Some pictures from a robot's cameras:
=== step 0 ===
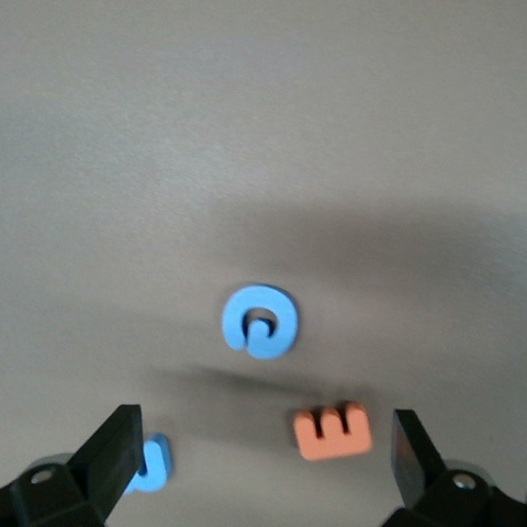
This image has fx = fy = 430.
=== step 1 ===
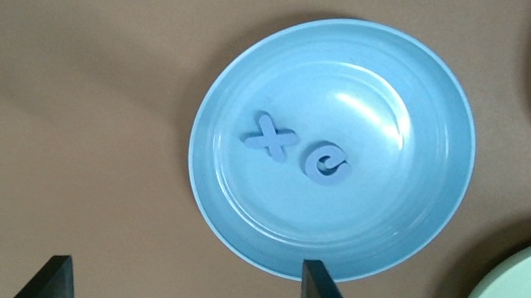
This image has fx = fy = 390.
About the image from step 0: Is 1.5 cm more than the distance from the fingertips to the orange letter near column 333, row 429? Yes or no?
No
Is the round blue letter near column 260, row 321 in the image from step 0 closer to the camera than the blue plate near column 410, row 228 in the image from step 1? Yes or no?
Yes
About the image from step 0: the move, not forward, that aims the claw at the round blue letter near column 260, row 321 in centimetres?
0.4 cm left, 3.8 cm up
